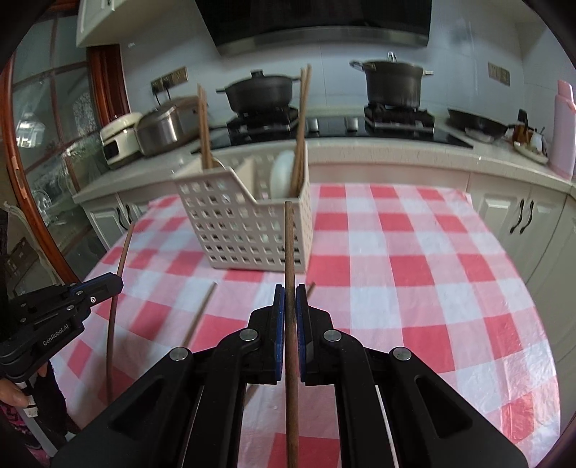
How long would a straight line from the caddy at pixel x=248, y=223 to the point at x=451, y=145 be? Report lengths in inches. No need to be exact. Roughly 21 inches in a straight line.
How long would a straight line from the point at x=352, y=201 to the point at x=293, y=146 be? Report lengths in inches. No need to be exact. Roughly 8 inches in a straight line.
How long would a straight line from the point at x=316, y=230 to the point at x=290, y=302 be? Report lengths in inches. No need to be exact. Roughly 10 inches in a straight line.
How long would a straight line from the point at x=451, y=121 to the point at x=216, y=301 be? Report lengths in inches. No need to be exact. Roughly 44 inches in a straight line.
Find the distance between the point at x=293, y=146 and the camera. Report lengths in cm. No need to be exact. Maybe 26 centimeters.
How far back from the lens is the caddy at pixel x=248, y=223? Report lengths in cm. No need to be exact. About 25 centimeters.
